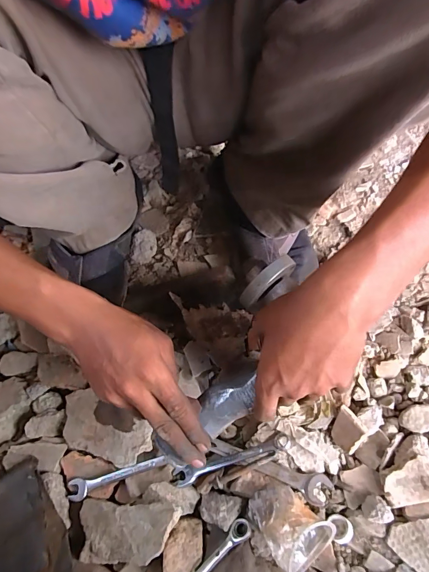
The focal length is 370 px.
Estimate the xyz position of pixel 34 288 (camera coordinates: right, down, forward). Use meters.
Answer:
(-0.158, 0.006, 0.336)

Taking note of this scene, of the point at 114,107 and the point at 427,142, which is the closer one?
the point at 427,142

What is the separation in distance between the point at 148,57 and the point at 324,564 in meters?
0.544

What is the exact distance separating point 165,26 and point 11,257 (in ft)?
0.720

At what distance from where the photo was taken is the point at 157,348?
33.3 centimetres

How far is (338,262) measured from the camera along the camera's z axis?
0.804 feet

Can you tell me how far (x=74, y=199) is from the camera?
36.0 centimetres

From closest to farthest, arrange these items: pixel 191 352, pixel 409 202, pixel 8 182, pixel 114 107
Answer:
pixel 409 202
pixel 8 182
pixel 114 107
pixel 191 352

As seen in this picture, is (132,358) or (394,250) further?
(132,358)

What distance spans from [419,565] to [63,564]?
0.386 m

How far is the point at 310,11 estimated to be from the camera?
185mm

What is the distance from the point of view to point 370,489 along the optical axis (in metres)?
0.389

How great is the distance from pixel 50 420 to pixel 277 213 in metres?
0.377

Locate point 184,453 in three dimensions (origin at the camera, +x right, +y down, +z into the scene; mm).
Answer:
(-27, 154, 316)

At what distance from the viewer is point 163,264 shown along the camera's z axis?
544 mm

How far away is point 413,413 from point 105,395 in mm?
355

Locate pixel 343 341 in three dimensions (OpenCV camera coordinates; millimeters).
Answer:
(93, 41, 252)

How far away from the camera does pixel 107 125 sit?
0.366 m

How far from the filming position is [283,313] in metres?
0.271

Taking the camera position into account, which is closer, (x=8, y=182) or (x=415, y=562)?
(x=8, y=182)

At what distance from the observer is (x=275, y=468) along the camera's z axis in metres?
0.395

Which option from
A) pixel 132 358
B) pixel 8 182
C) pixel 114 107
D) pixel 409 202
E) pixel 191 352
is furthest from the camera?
pixel 191 352

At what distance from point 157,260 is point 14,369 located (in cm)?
24.0
